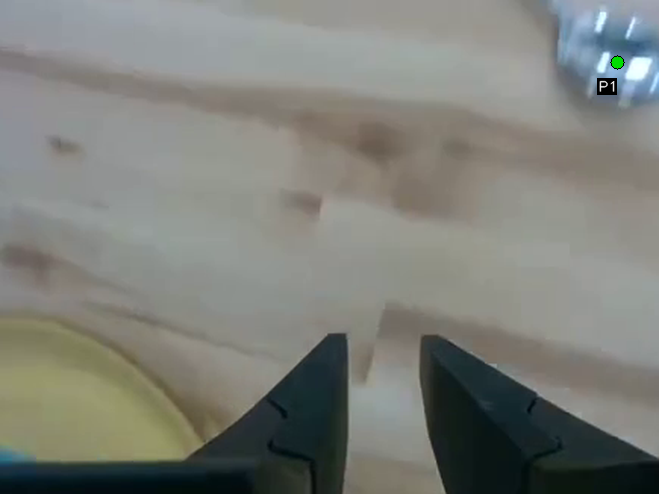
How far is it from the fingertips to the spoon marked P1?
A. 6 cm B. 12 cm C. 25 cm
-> C
